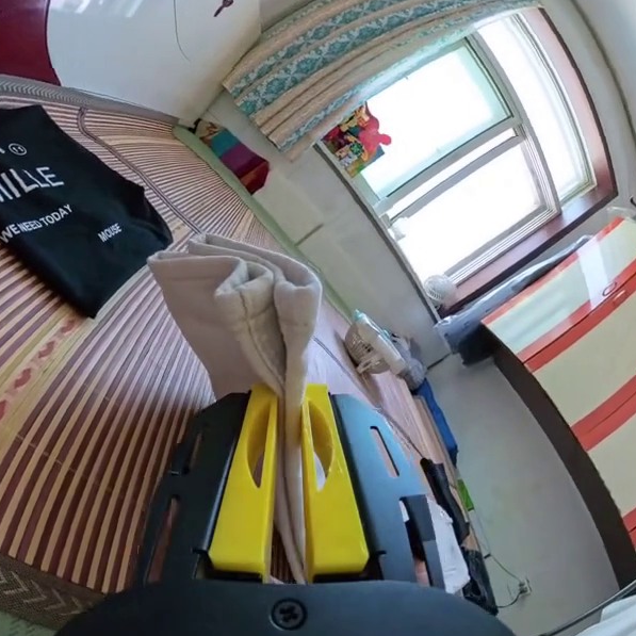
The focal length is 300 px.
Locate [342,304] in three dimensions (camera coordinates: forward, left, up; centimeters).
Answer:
(246.5, -20.0, 11.6)

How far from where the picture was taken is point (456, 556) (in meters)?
0.806

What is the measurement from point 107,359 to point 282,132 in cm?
200.2

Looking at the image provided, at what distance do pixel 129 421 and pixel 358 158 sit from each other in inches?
99.18

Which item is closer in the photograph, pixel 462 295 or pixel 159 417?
pixel 159 417

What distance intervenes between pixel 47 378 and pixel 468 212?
11.308 feet

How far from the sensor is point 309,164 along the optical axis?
84.01 inches

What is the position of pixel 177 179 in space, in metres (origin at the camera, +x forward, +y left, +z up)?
(0.989, 0.494, 0.534)

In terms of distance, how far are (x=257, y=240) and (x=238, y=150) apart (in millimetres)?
1051

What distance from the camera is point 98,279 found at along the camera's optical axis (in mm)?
350

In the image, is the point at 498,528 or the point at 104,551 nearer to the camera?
the point at 104,551

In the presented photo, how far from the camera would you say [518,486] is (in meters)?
1.806

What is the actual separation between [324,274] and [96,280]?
7.201 feet

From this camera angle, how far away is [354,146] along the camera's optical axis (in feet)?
7.367

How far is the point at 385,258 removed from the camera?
2547mm

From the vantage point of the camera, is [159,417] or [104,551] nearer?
[104,551]

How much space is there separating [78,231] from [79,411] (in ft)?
0.973

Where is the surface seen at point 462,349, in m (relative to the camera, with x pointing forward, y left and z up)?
(2.693, -1.381, -0.253)

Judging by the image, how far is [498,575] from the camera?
4.498ft

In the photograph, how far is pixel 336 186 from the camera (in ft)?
7.347

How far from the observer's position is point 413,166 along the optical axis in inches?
100.82

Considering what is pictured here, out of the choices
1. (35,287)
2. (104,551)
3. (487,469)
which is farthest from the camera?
(487,469)

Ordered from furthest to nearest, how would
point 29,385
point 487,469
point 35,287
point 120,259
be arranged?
1. point 487,469
2. point 120,259
3. point 35,287
4. point 29,385
